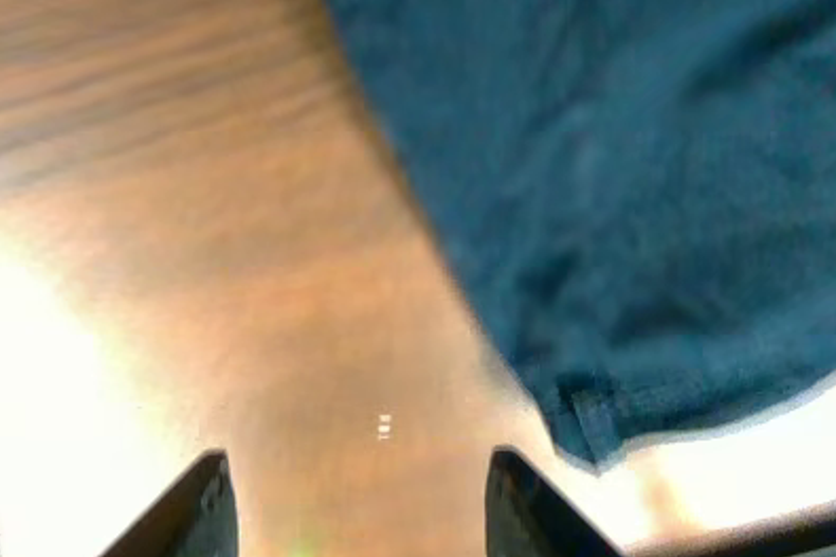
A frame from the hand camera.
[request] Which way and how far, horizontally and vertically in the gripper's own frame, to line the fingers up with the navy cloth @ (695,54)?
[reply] right 4.0 in, up 1.3 in
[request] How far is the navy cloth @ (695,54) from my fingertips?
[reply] about 7.0 in
